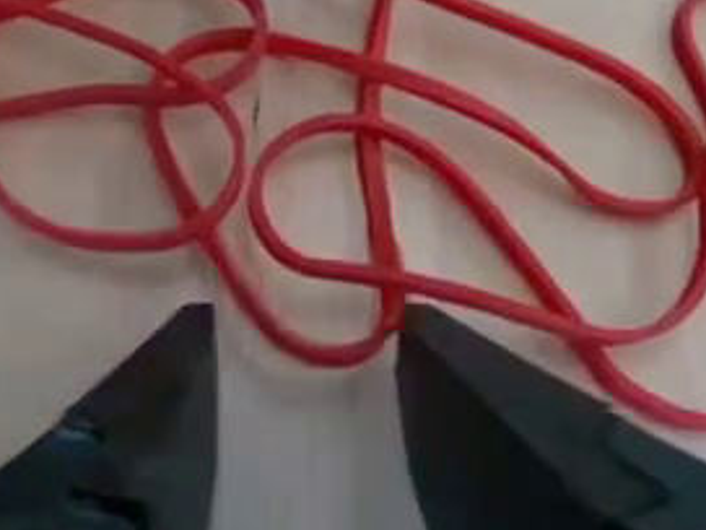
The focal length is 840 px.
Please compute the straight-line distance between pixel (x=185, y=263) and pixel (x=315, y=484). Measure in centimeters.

It's about 3.5 cm.

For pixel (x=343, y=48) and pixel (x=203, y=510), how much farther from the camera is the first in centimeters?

Close to 4.7 cm.

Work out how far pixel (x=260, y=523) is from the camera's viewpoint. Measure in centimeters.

It's 10.7 cm away.

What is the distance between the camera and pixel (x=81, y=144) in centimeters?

12.1 cm, roughly.

